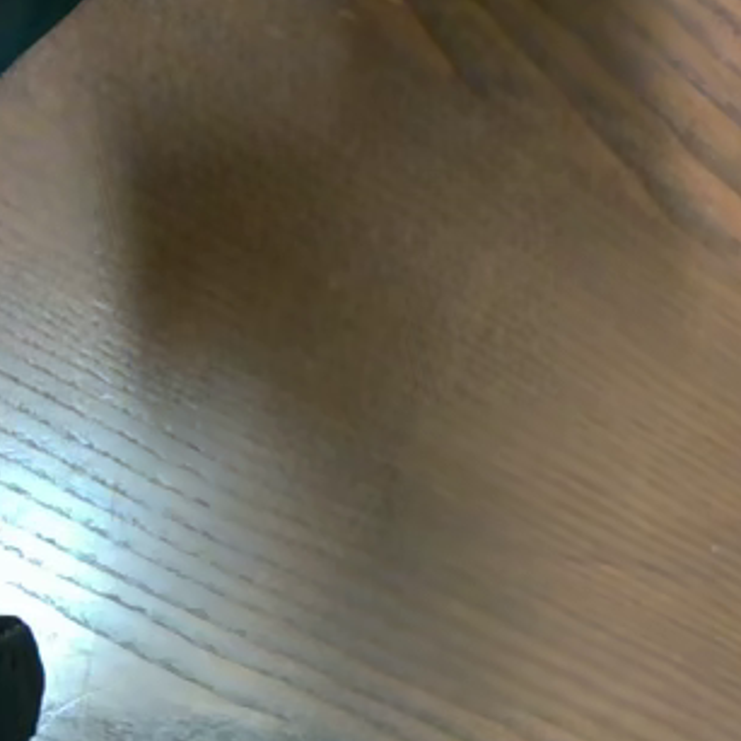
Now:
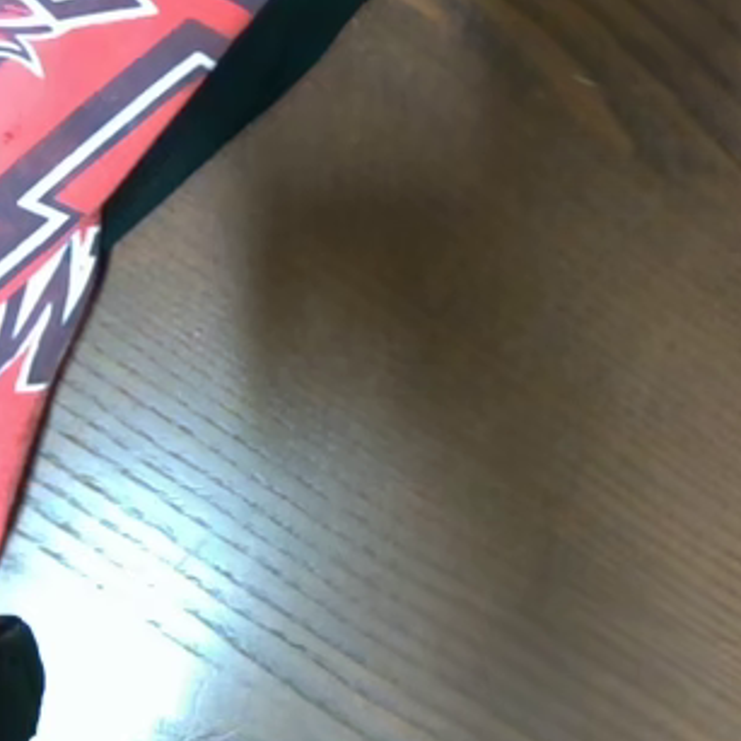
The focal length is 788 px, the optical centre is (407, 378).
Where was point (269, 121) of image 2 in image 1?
[51, 47]
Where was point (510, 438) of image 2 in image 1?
[343, 375]
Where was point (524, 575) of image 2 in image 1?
[368, 513]
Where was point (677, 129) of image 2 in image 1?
[493, 49]
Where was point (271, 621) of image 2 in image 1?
[104, 585]
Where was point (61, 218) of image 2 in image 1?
out of view
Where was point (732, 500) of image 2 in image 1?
[569, 423]
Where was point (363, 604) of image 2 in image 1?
[201, 558]
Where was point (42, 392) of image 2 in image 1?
out of view
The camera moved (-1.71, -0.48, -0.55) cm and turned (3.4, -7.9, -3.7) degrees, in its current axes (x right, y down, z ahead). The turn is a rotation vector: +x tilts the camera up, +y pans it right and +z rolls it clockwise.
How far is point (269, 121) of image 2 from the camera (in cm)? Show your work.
Same point in image 1: (51, 47)
Lens distortion: small
Without the rotation = (51, 47) rotated by (-3.4, 7.9, 3.7) degrees = (200, 98)
Shift in x = 200 − 269 = -69 px
Pixels from centre = 200 − 407 = -207 px
Depth = (focal length × move right − pixels from centre × move ahead) ÷ shift = (788 × (-1.71) − (-207) × (-0.55)) ÷ (-69) = (-1347.48 − 113.85) ÷ (-69) = -1461.33 ÷ (-69) = 21.2 cm
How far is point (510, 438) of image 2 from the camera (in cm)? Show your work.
Same point in image 1: (343, 375)
Lens distortion: small
Without the rotation = (343, 375) rotated by (-3.4, 7.9, 3.7) degrees = (451, 421)
Shift in x = 451 − 510 = -59 px
Pixels from centre = 451 − 407 = 44 px
Depth = (focal length × move right − pixels from centre × move ahead) ÷ shift = (788 × (-1.71) − 44 × (-0.55)) ÷ (-59) = (-1347.48 − (-24.2)) ÷ (-59) = -1323.28 ÷ (-59) = 22.4 cm
